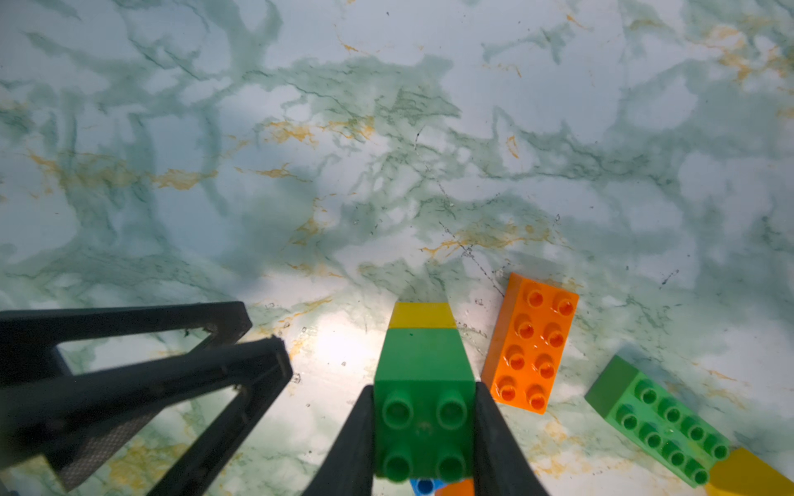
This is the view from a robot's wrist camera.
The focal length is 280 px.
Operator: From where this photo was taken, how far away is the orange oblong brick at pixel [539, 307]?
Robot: 145 mm
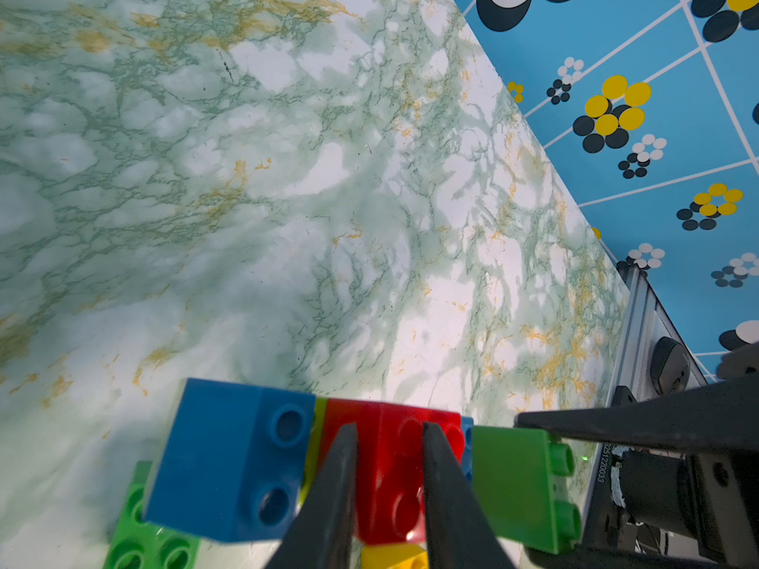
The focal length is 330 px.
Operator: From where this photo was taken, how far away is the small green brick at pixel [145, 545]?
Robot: 127 mm
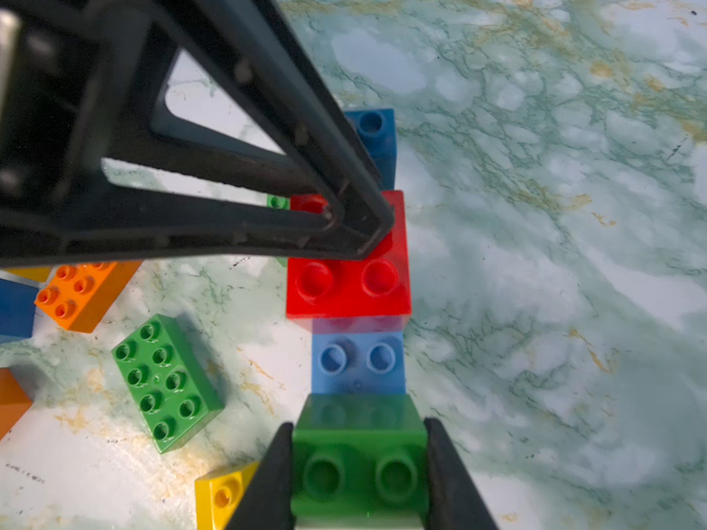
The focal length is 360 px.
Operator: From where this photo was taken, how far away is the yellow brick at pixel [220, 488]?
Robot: 168 mm
